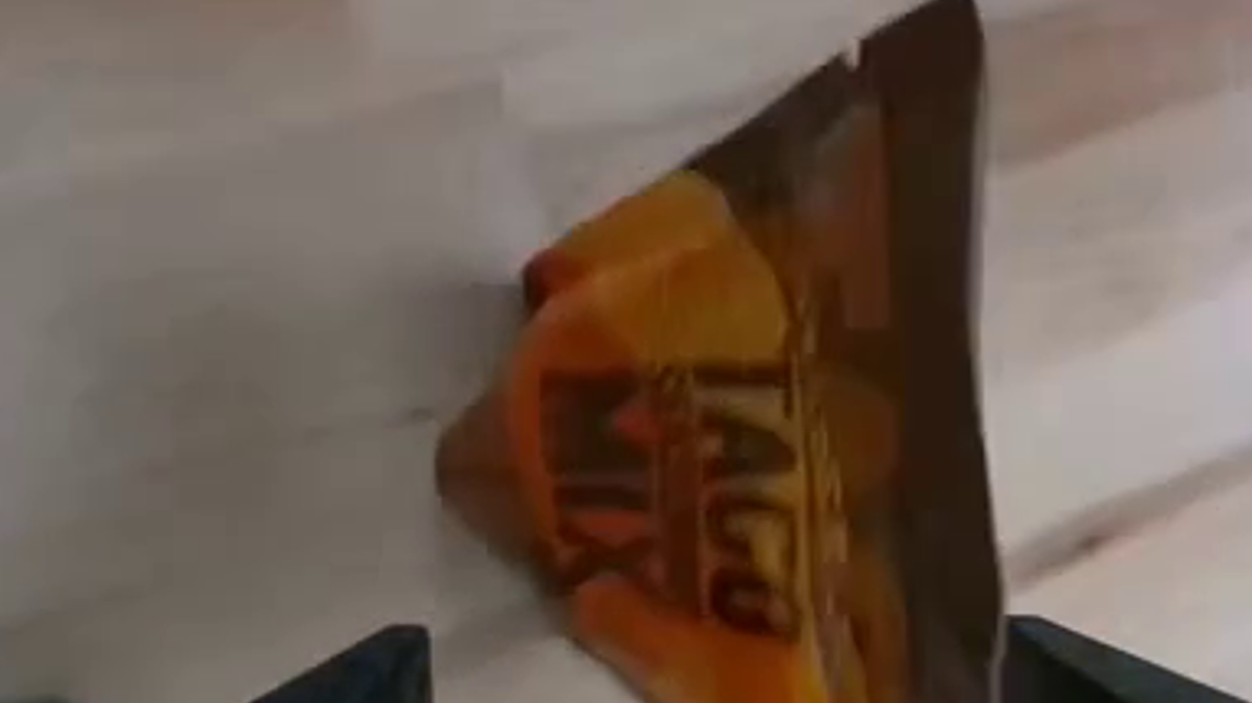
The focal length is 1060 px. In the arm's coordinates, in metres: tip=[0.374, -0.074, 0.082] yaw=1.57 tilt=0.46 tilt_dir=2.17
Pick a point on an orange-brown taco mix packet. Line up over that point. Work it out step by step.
Orange-brown taco mix packet: pixel (760, 557)
Where the gripper would land: (519, 572)
Gap right in the image ≈ 0.009 m
Gap up in the image ≈ 0.011 m
Image right, in the arm's axes = (cos(yaw), sin(yaw)) = (cos(1.57), sin(1.57)) = (0.001, 1.000)
Image up, in the arm's axes = (-sin(yaw), cos(yaw)) = (-1.000, 0.001)
Move = gap right · image right + gap up · image up = 0.009 · (0.001, 1.000) + 0.011 · (-1.000, 0.001) = (-0.011, 0.009) m
Goal = tip + move = (0.374, -0.074) + (-0.011, 0.009) = (0.363, -0.065) m
Length of the move = √((-0.011)² + 0.009²) = 0.014 m
Already lined up (within 0.02 m)? 0.014 < 0.02, so yes
